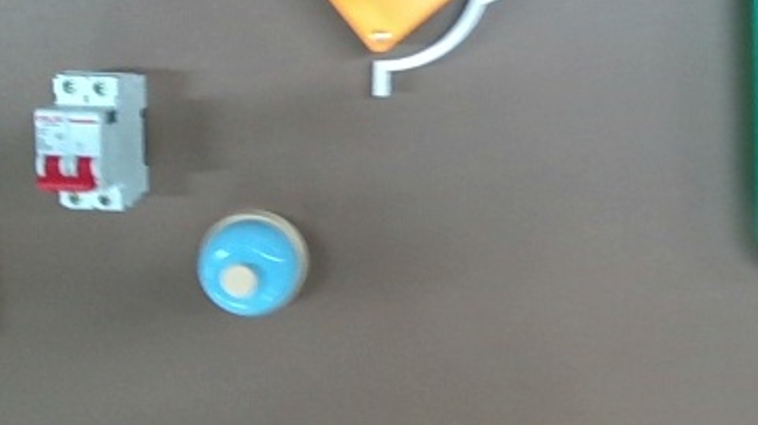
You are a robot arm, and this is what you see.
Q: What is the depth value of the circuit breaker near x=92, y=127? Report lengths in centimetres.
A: Roughly 43.2 centimetres
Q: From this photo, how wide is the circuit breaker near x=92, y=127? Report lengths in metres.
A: Roughly 0.062 metres
